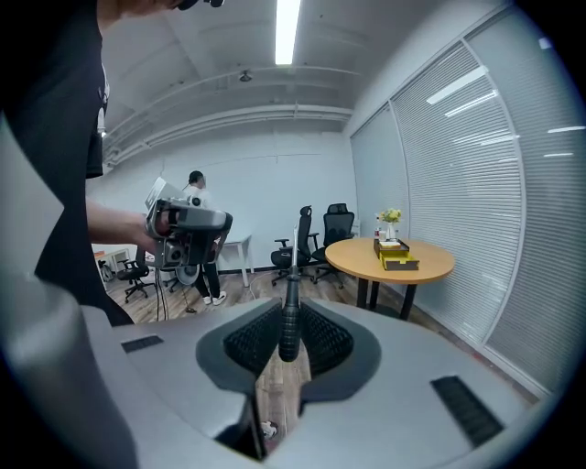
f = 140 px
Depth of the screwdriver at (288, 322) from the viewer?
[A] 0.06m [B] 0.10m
B
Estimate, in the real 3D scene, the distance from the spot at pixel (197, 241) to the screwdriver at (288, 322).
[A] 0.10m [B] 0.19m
B
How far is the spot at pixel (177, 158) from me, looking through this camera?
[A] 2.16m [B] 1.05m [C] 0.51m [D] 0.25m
A
